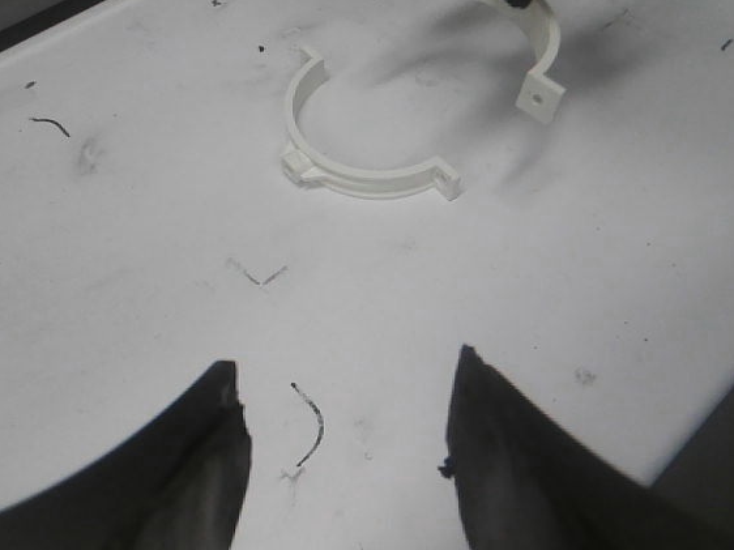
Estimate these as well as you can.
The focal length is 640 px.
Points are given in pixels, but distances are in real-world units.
From the spot at <715, 436> to the spot at <263, 261> it is 24.8 centimeters.
How much farther the spot at <176, 80> is than the spot at <715, 436> from the camera: 12.2 centimeters.
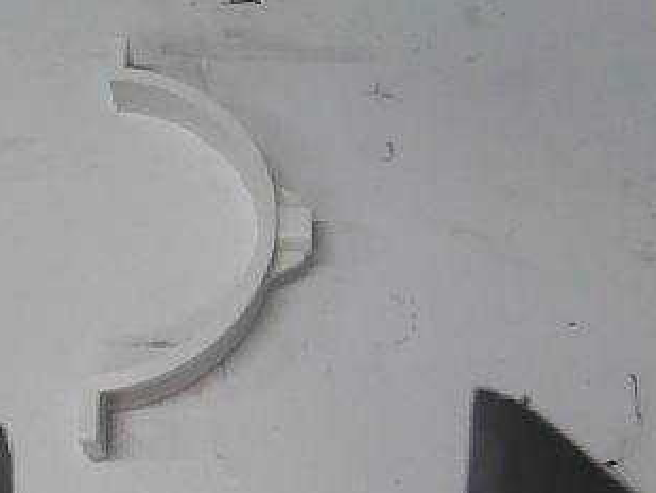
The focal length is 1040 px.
From the spot at <328, 209> to the spot at <147, 179> it is 6.6 centimeters.
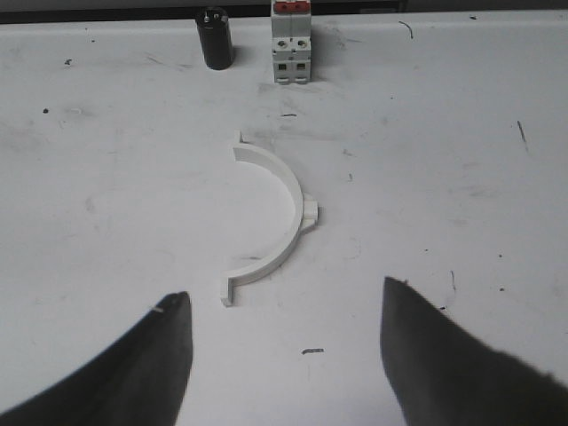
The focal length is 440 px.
From the spot at <237, 302> to the spot at <360, 371> it is 10.1 centimeters.
